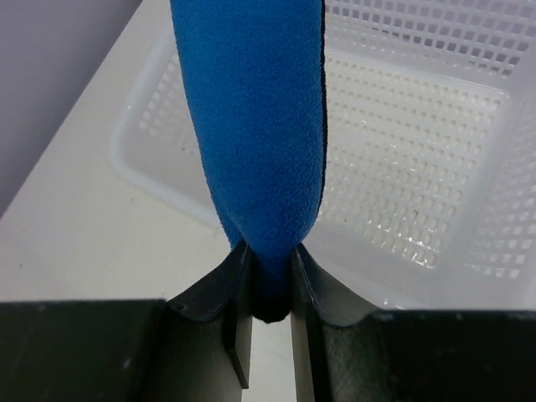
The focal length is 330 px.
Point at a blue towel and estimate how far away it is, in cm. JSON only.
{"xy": [252, 54], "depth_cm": 9.5}
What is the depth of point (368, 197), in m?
0.326
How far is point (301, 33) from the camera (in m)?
0.095
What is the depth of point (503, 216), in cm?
25.9
